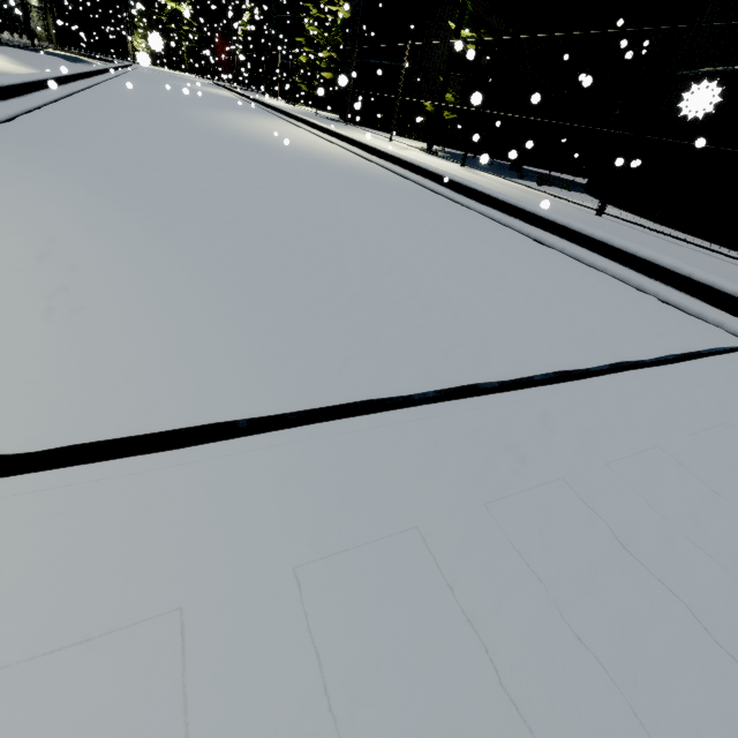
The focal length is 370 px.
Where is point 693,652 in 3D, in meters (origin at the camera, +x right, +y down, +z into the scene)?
(0.93, 0.82, 1.06)

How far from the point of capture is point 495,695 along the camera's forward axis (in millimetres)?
897

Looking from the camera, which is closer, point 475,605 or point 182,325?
point 475,605

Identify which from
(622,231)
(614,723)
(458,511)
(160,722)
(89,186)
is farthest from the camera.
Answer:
(622,231)

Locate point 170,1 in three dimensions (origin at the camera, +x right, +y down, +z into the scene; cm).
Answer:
(-2764, -5104, 5128)

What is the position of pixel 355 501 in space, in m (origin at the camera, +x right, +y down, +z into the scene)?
(-0.05, 0.45, 1.26)

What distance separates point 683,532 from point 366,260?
8.95 feet

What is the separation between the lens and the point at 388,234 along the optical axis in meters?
4.05

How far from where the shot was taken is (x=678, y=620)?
112 cm

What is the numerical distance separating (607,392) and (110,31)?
7325 centimetres

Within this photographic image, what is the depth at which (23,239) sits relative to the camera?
2.36 m

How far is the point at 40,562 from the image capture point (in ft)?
3.08

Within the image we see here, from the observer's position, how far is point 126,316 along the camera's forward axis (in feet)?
6.15

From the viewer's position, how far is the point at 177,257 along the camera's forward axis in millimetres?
2584

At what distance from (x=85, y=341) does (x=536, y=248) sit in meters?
4.88

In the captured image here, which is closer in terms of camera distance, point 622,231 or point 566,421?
point 566,421

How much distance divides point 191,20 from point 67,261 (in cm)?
7602

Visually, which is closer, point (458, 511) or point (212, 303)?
point (458, 511)

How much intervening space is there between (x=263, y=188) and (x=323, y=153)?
4979mm

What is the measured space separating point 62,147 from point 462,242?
508 centimetres

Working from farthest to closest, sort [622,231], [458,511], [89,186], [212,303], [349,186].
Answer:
[622,231], [349,186], [89,186], [212,303], [458,511]

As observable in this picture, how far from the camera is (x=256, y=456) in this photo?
4.37ft

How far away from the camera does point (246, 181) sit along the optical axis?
487 cm
